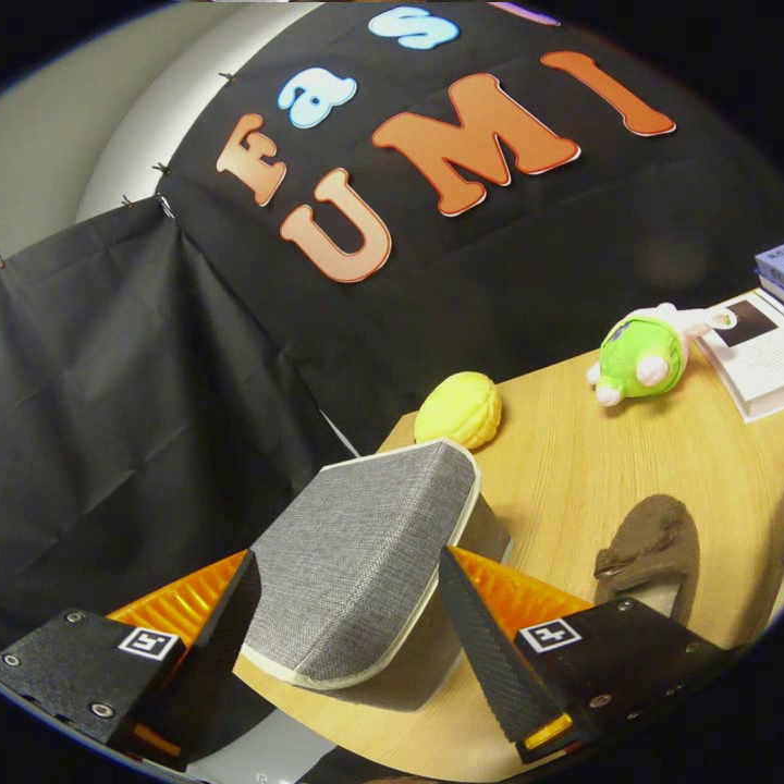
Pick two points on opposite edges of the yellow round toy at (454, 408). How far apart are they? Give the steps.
True span ≈ 13.2 cm
Edges: (423, 404), (502, 415)
Apparent span = √((502 - 423)² + (415 - 404)²) = 80 px
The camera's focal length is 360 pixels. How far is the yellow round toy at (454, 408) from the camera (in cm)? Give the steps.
Depth = focal length · true span / apparent span = 360 · 13.2 / 80 = 59.4 cm
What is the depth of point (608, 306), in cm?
54.7
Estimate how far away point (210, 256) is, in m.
1.070
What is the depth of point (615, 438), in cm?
35.6
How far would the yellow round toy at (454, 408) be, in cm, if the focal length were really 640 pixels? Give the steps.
Depth = focal length · true span / apparent span = 640 · 13.2 / 80 = 105.6 cm
